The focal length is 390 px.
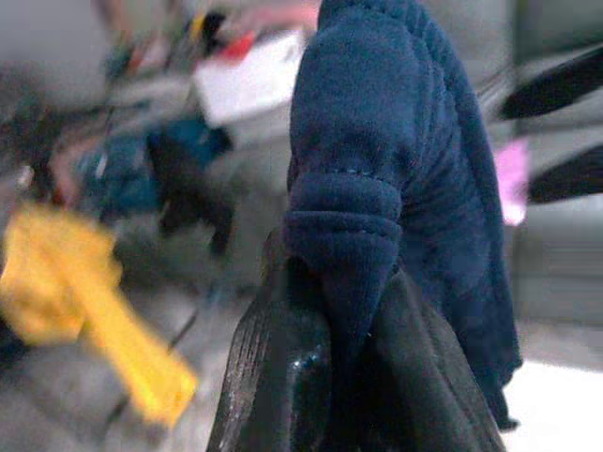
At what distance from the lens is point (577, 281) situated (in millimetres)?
857

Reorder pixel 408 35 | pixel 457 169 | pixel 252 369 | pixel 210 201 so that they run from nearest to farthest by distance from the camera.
pixel 252 369 < pixel 408 35 < pixel 457 169 < pixel 210 201

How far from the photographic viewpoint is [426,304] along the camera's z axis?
6.6 centimetres

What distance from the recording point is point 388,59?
0.08 m

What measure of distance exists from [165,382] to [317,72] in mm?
922

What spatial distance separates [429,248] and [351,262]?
0.236 feet

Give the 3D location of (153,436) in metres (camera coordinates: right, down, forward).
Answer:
(-0.412, 0.573, 1.036)

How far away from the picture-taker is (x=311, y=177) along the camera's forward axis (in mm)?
69

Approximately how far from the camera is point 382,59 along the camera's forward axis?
0.08 metres

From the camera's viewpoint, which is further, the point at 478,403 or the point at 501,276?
the point at 501,276

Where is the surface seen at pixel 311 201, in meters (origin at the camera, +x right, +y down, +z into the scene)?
(0.001, -0.004, 0.067)

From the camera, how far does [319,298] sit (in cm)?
6.4

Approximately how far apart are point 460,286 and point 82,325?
75.7cm

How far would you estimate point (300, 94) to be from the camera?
0.264 feet

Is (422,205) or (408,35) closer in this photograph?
(408,35)

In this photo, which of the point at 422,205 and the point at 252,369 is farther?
the point at 422,205

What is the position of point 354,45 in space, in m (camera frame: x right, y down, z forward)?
(0.010, -0.037, 0.080)

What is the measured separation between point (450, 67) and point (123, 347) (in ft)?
2.79

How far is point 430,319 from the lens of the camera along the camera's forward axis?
0.06 metres

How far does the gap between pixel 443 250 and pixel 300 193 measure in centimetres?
7.5

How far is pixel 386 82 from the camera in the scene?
0.08 meters

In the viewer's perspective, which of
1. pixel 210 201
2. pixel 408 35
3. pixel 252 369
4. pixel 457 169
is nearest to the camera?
pixel 252 369
